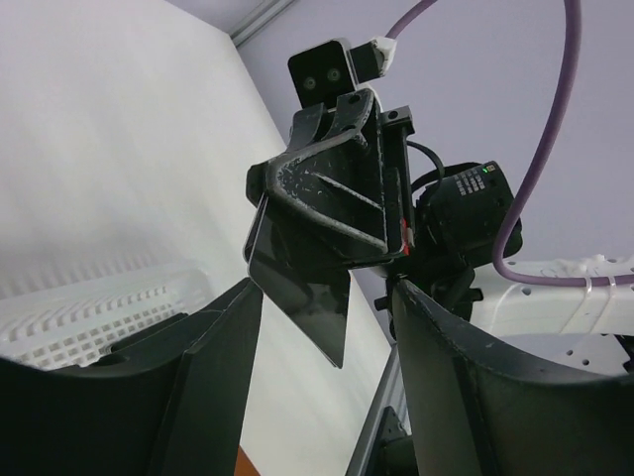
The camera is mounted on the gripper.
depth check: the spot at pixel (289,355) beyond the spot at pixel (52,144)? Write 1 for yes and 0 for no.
1
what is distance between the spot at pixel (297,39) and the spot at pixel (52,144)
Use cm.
About 58.1 centimeters, straight-line.
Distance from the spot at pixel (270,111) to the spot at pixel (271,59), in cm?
About 10.4 centimeters.
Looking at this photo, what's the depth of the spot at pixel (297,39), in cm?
Depth: 76.9 centimeters.
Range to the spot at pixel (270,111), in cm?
81.5 centimeters, roughly.
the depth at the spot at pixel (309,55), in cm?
Somewhere near 25.5 centimeters.
